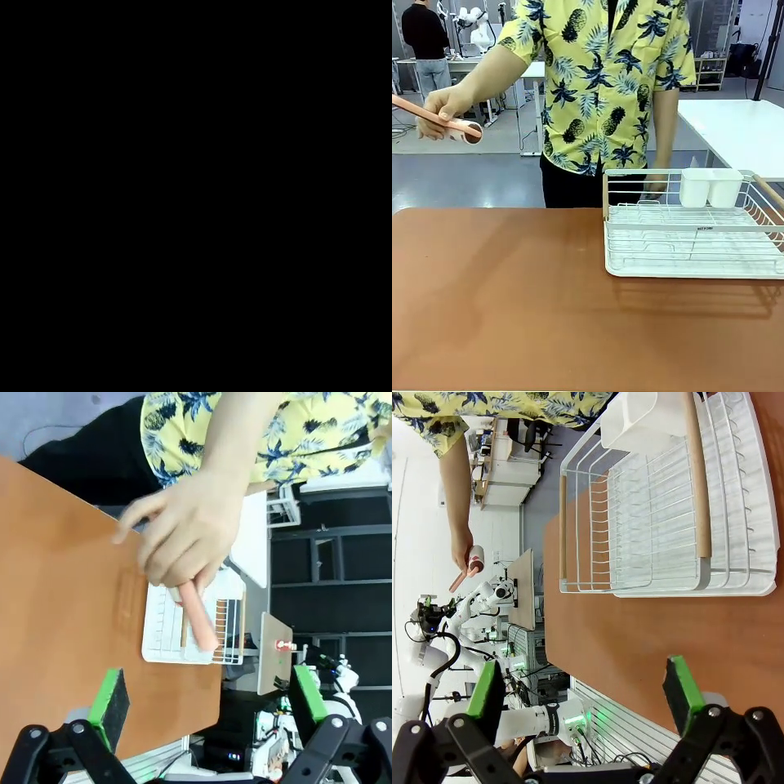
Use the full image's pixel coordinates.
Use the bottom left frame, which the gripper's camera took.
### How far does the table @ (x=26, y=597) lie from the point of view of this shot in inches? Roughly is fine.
19

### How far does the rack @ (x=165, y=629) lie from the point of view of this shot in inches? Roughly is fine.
34

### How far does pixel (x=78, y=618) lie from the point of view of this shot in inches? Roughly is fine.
23

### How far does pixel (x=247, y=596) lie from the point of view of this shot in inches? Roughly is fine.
160

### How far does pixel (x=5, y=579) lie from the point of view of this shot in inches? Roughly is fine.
17

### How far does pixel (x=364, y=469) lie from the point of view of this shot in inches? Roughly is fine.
178

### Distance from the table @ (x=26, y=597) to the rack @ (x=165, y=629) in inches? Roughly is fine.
18

